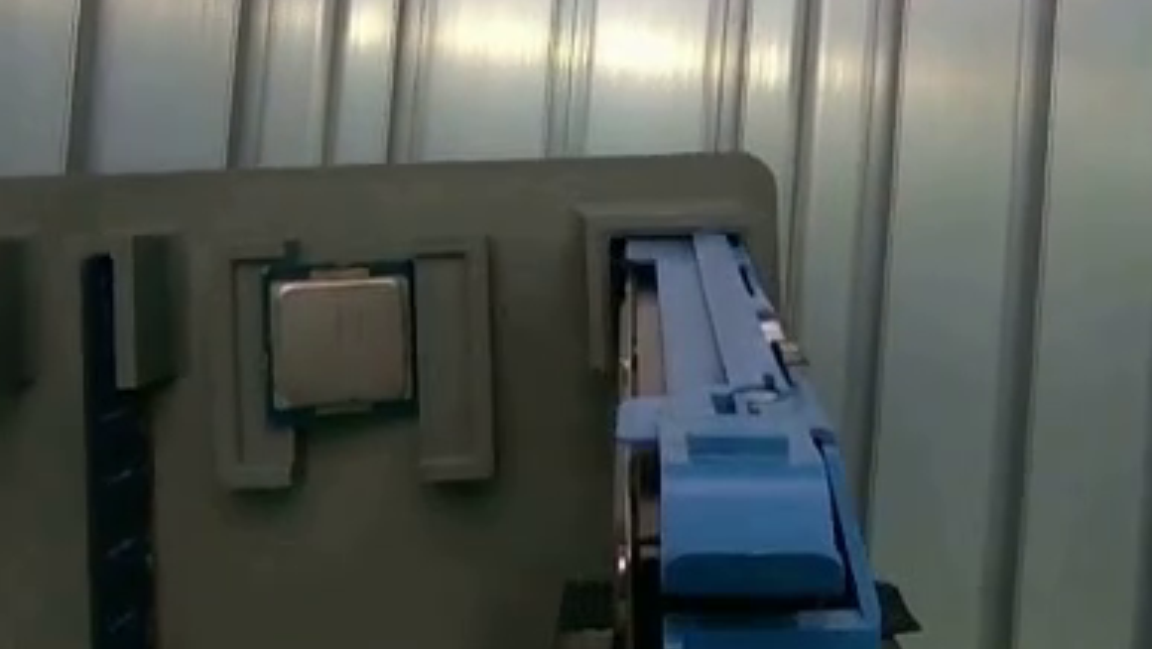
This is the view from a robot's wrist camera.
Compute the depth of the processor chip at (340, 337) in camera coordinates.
That's 0.280 m.
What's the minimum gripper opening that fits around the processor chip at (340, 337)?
That'd be about 0.032 m.
